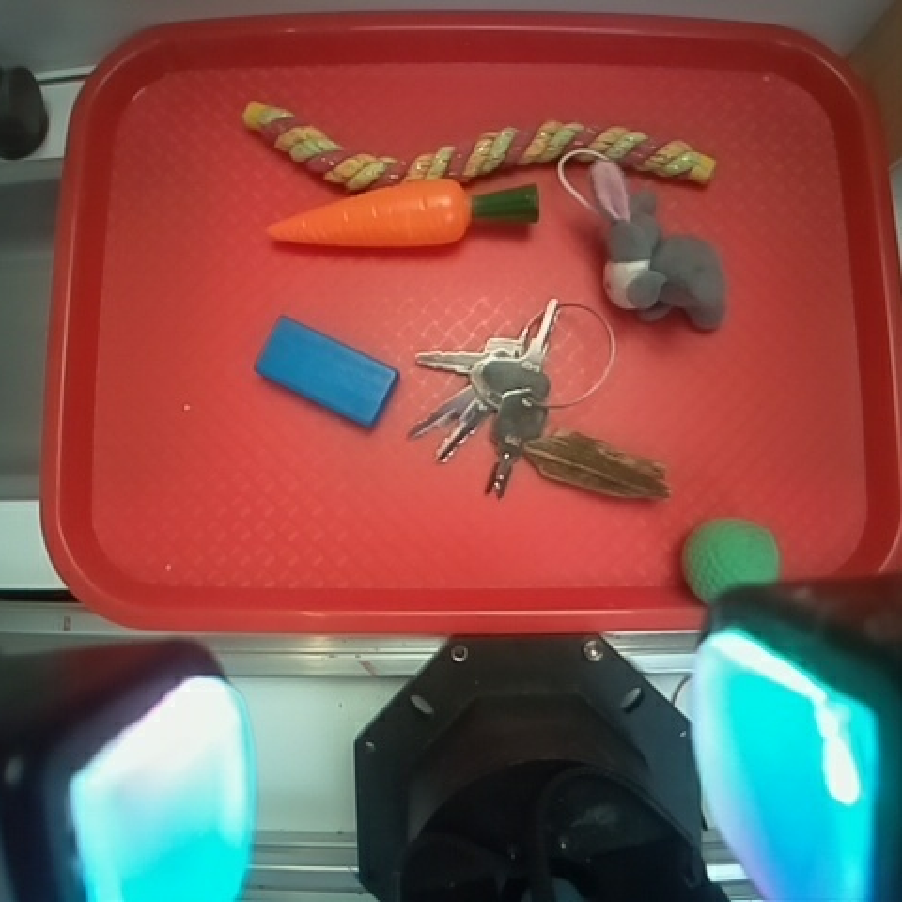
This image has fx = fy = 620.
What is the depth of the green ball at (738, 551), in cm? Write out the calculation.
True span ≈ 4.2 cm
Opposite edges: (683, 568), (775, 541)
Span in the image = √((775 − 683)² + (568 − 541)²) = 96 px
Distance = focal length × true span / span in the image = 620 × 4.2 / 96 = 27.1 cm
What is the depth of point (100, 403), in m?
0.298
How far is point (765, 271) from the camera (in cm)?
30.4
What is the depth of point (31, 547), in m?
0.295
